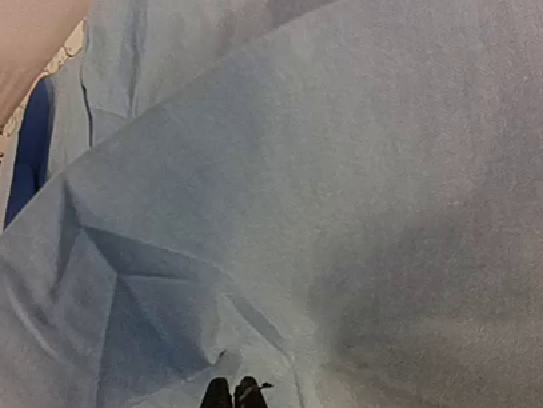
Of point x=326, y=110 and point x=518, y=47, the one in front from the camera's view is point x=518, y=47.
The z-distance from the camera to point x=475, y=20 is 87 mm.
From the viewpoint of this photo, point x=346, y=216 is 115 mm away.
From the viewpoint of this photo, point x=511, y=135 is 83 mm away.
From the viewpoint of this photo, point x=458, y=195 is 92 mm away.
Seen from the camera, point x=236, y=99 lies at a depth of 145 mm.
